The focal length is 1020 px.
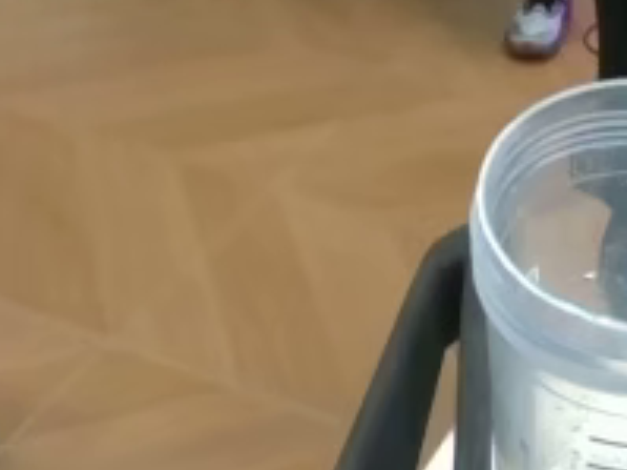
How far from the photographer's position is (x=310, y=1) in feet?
7.089

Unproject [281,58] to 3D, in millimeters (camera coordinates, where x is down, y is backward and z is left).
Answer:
(-327, -1984, 47)

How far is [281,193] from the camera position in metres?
1.658

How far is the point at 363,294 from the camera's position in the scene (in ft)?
4.751

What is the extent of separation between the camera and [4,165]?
179.5 cm

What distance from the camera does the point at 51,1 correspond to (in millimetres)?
2239

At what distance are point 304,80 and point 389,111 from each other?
0.621ft

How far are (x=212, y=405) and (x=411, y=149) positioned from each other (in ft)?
1.999

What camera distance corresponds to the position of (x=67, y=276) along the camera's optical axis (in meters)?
1.559

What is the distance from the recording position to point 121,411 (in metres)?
1.331

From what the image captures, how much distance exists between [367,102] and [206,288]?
522mm

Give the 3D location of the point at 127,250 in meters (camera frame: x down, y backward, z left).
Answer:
(0.026, -1.584, 0.261)

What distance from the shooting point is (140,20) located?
2.150 metres

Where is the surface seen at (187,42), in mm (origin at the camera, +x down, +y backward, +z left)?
(-364, -2066, 226)

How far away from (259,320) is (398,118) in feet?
1.737

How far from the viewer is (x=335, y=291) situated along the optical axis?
4.777 feet

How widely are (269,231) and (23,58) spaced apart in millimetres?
741
